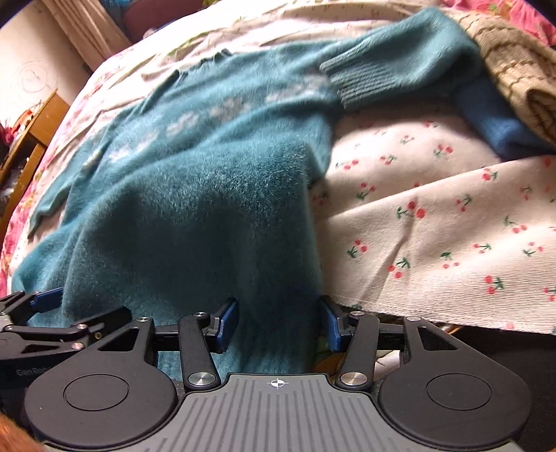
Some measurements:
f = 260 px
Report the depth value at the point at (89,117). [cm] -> About 51.6 cm.
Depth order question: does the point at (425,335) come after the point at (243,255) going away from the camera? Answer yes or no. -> No.
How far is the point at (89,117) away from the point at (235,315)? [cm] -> About 74.5 cm.
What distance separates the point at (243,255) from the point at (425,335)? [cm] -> About 10.2 cm.
